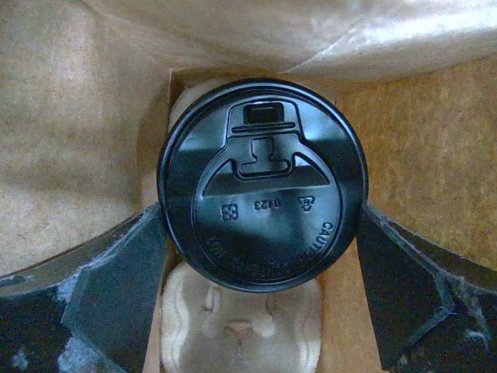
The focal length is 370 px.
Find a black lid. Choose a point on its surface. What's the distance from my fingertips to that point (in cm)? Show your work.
Where the fingertips would meet: pixel (262, 213), depth ≈ 15.0 cm
Black lid: pixel (264, 168), depth ≈ 12.7 cm
Ahead = object depth − fingertip depth = 12.7 − 15.0 = -2.3 cm
Right of the fingertips ≈ 0.1 cm
Down from the fingertips ≈ -1.8 cm
Total distance = √(ahead² + right² + down²) = √((-2.3)² + 0.1² + (-1.8)²) = 2.9 cm
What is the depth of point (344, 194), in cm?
13.0
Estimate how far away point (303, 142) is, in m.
0.128
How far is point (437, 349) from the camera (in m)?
0.061
